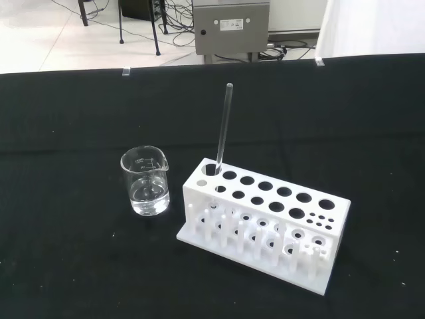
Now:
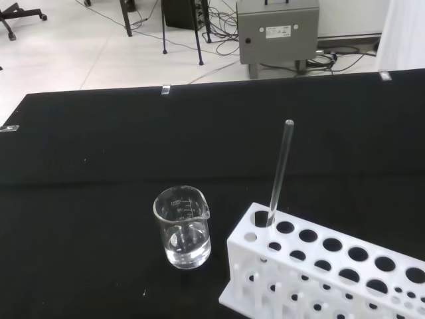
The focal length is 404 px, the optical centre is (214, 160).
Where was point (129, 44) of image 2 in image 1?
[85, 33]
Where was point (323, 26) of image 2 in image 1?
[273, 21]
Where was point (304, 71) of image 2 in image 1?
[256, 62]
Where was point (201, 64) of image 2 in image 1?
[158, 54]
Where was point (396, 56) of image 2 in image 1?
[332, 47]
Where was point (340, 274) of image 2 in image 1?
[269, 205]
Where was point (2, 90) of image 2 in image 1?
out of view
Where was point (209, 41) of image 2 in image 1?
[166, 32]
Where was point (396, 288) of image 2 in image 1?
[310, 213]
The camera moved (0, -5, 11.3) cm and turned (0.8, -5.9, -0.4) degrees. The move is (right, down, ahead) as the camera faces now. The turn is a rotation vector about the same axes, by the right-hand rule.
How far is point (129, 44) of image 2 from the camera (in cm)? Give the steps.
Match in image 1: (85, 33)
Lens distortion: small
Corrected for the turn = (85, 33) rotated by (-0.8, 5.9, 0.4) degrees = (131, 42)
Shift in x = 131 − 129 = 2 px, too small to triangulate
Depth ≈ 300.9 cm
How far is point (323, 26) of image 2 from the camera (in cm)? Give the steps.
Match in image 1: (273, 21)
Lens distortion: small
Corrected for the turn = (273, 21) rotated by (-0.8, 5.9, 0.4) degrees = (317, 25)
Shift in x = 317 − 323 = -6 px, too small to triangulate
Depth ≈ 262.5 cm
